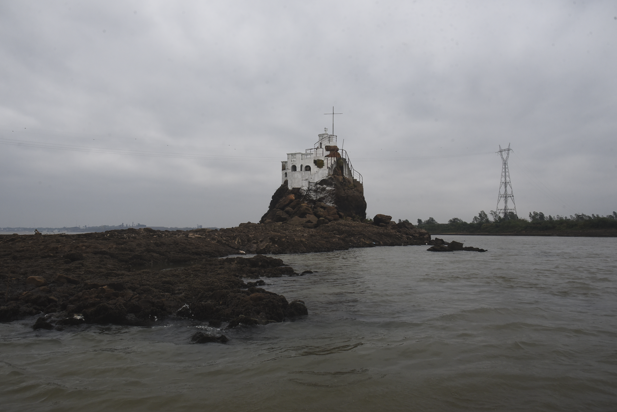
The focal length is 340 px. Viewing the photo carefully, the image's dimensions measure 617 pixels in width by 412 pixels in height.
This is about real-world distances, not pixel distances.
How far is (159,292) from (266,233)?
22.0 meters

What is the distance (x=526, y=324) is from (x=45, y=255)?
56.9 ft

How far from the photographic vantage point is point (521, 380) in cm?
447

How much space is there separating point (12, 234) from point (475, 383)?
32.2 m

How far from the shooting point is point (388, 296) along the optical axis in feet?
33.7

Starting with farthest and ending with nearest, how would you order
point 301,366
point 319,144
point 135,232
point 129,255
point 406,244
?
point 319,144 → point 406,244 → point 135,232 → point 129,255 → point 301,366

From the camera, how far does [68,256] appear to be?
47.3 ft

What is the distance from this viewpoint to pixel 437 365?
494cm

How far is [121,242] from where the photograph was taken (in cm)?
2044

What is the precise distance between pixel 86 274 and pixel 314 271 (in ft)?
30.8

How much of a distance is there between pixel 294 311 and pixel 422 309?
10.7 feet

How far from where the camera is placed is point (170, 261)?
19.3m

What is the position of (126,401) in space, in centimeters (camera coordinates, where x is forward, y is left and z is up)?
(385, 208, -224)

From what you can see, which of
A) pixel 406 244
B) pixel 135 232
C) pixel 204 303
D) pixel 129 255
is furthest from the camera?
pixel 406 244

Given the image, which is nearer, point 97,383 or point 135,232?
point 97,383

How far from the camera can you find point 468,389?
4.17m

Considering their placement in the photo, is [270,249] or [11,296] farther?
[270,249]

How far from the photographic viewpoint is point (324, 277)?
1447cm

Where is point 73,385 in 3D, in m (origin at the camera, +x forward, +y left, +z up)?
(4.27, 2.97, -2.28)

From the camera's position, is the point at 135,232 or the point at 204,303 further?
the point at 135,232

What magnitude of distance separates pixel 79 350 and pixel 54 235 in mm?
23520

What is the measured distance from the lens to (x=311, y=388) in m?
4.18

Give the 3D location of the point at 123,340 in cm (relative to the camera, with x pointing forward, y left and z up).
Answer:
(614, 336, -245)
